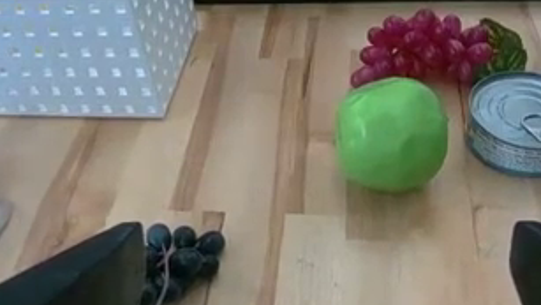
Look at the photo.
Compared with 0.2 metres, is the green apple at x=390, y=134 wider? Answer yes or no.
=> No.
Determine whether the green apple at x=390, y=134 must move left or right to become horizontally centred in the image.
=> Left.
